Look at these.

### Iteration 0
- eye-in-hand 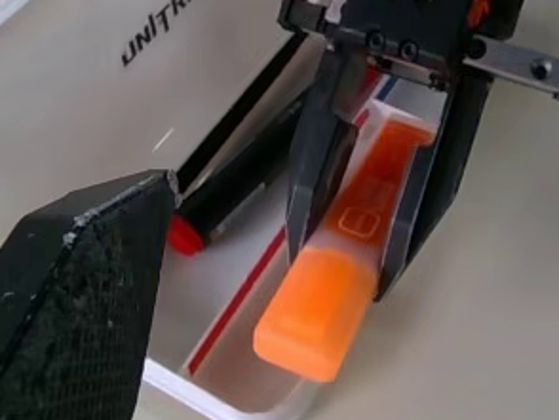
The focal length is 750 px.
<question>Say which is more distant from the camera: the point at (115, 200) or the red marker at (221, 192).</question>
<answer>the red marker at (221, 192)</answer>
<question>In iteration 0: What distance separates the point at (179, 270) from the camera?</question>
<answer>about 282 millimeters</answer>
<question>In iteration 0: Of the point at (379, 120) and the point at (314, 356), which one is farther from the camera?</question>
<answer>the point at (379, 120)</answer>

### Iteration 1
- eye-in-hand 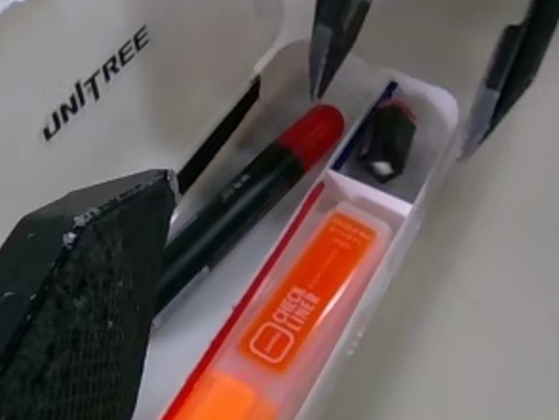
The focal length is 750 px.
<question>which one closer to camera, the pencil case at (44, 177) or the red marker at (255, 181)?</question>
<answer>the pencil case</answer>
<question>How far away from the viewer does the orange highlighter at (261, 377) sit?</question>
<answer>about 241 millimeters</answer>
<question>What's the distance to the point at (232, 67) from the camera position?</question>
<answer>about 306 millimeters</answer>
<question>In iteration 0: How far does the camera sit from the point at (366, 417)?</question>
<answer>about 254 millimeters</answer>
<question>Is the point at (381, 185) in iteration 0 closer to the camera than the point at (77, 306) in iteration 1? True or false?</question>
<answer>false</answer>
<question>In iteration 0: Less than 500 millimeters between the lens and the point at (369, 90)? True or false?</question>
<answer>true</answer>
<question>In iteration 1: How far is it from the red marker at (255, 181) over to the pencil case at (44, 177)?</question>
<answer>about 76 millimeters</answer>
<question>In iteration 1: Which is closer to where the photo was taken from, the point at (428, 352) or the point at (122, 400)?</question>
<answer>the point at (122, 400)</answer>
